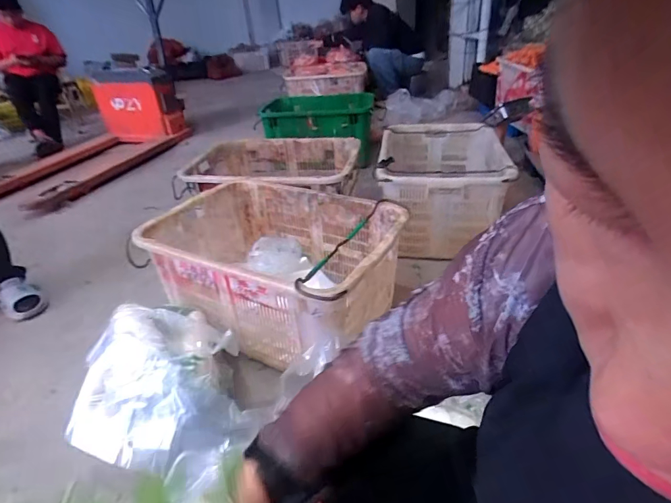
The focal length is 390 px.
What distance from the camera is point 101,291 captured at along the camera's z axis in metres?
1.407

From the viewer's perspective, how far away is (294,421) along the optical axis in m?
0.393

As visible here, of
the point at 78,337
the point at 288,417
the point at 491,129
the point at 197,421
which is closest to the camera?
the point at 288,417

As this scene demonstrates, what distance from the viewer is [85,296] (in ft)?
4.500

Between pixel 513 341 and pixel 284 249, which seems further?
pixel 284 249

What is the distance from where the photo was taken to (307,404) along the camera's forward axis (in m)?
0.401

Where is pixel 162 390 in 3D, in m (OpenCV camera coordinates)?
(-0.357, 0.288, 0.817)

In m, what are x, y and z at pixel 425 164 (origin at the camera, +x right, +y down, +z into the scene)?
(0.411, -0.398, 1.810)

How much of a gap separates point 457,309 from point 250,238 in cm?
122.8

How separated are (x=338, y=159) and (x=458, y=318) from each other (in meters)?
1.478

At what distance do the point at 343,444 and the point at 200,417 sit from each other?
51.9cm

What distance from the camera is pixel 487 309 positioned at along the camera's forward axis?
284mm

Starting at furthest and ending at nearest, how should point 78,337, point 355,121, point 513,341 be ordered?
point 355,121, point 78,337, point 513,341

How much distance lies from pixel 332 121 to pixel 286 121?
0.247m

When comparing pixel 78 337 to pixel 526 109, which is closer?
pixel 78 337

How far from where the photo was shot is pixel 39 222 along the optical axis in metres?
1.872

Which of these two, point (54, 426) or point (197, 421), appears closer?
point (197, 421)

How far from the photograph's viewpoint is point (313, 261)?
1.382m

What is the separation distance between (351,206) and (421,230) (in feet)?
1.055

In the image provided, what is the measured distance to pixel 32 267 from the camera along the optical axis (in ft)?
4.885

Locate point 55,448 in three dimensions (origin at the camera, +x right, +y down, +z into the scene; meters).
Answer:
(-0.666, 0.467, 0.938)

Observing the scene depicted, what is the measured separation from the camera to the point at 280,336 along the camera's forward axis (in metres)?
1.006

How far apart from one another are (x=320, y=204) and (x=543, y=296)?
0.996 meters
